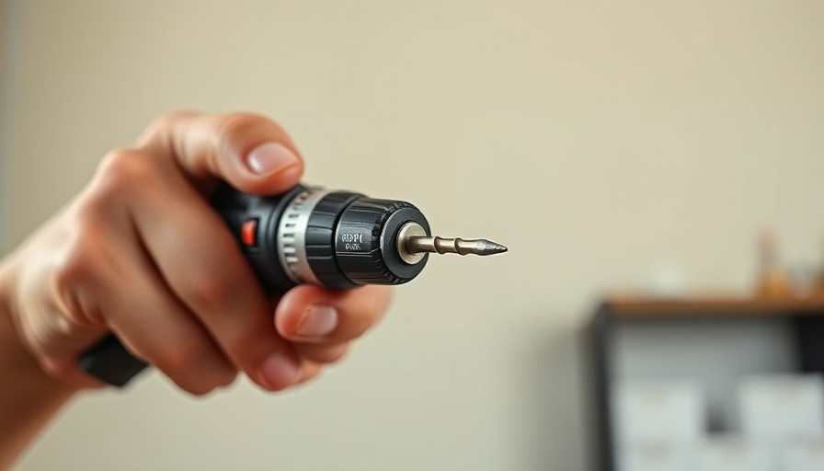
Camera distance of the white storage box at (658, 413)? 109.5 in
